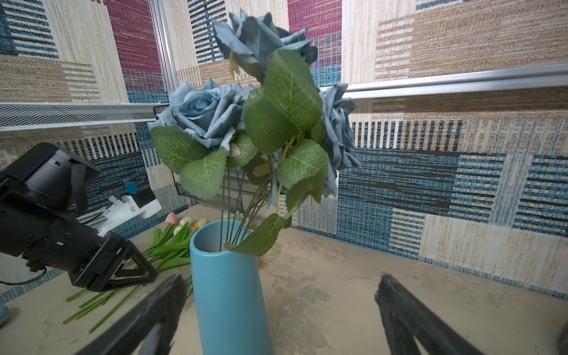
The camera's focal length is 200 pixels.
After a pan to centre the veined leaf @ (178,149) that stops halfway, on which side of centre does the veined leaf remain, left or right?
Left.
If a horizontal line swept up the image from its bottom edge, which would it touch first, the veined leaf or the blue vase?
The blue vase.
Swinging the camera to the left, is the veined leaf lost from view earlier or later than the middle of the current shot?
Later.
